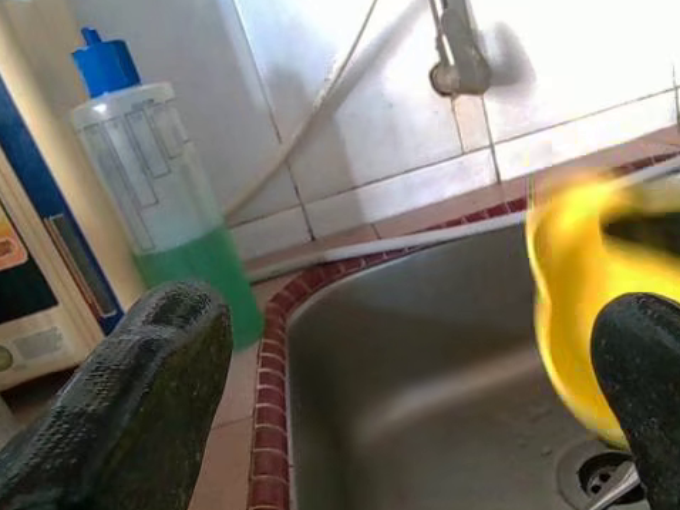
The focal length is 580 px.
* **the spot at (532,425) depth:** 0.45 m.
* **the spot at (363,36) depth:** 0.51 m.
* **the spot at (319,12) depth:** 0.50 m.
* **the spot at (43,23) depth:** 0.36 m.
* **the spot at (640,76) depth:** 0.55 m.
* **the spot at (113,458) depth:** 0.06 m.
